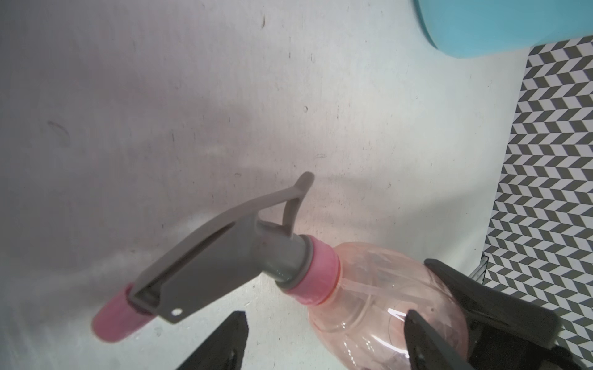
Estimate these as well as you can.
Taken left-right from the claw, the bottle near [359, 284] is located 3.0 centimeters to the right.
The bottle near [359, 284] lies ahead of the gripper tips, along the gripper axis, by 2.4 centimeters.
